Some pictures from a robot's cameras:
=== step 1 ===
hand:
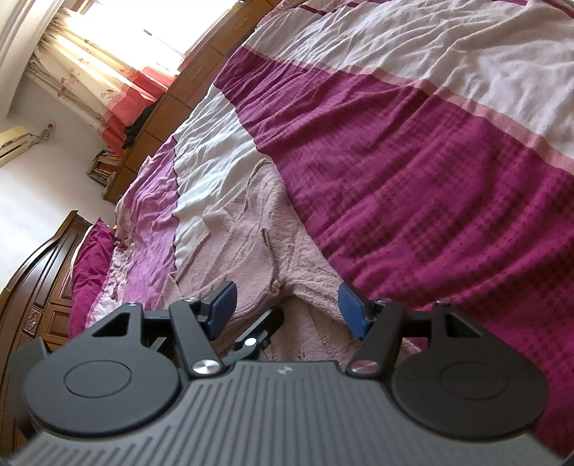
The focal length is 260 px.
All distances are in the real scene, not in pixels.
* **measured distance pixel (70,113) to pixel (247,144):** 275.0 centimeters
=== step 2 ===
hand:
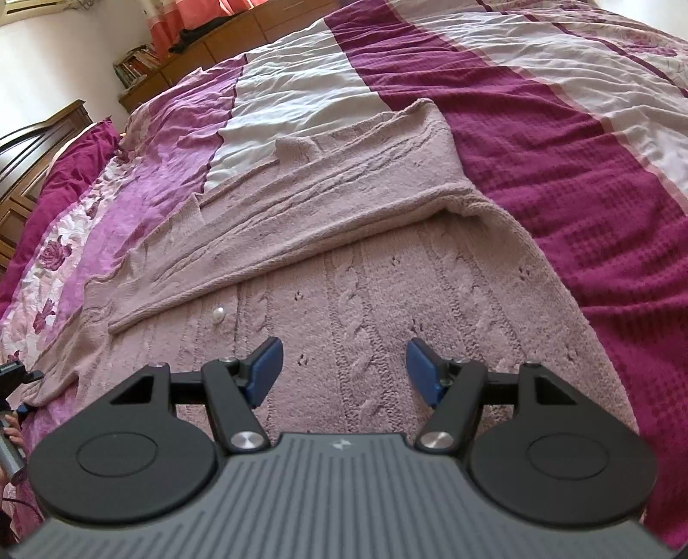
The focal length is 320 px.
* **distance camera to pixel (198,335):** 23.7 centimeters
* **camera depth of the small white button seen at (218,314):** 23.3 centimeters
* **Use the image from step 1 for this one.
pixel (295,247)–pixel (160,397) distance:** 19.4 centimeters
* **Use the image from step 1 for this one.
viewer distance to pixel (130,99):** 194.6 centimeters
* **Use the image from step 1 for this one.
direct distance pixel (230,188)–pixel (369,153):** 27.4 centimeters
